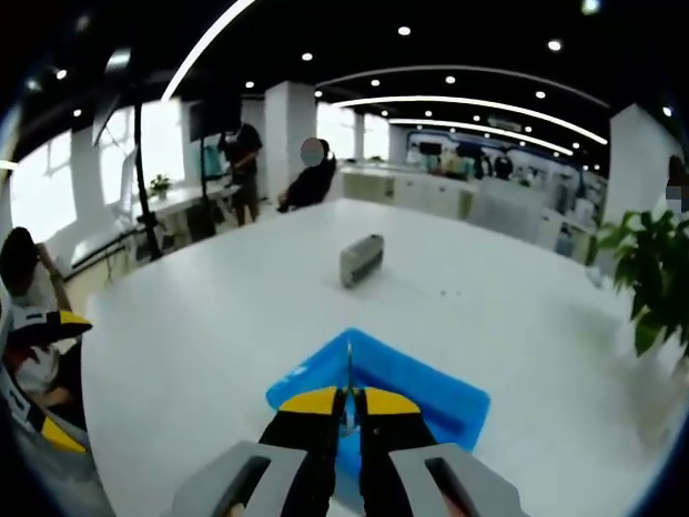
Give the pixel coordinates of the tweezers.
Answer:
(350,362)

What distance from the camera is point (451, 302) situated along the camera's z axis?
1.242 feet

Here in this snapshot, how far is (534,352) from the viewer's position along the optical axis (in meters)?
0.250

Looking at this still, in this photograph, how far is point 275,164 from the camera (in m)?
3.765

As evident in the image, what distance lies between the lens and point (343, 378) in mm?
244

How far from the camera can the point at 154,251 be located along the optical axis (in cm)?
66.6

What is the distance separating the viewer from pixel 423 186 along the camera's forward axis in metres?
2.422

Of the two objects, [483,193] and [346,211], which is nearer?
[346,211]

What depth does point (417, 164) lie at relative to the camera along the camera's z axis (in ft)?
16.663

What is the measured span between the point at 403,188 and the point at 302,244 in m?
2.250

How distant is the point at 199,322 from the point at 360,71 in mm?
4193

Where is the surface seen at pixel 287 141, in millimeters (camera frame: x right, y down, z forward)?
(-930, -1934, 3453)

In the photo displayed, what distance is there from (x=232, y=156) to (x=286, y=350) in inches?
91.54

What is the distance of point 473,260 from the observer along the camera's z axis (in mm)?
535

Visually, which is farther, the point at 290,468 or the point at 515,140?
the point at 515,140

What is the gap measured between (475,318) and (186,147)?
4.568 m

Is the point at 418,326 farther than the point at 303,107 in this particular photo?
No

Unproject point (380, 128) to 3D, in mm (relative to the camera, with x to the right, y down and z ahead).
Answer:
(900, -3405, 5399)

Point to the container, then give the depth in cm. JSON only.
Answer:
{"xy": [416, 396], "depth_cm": 20.6}
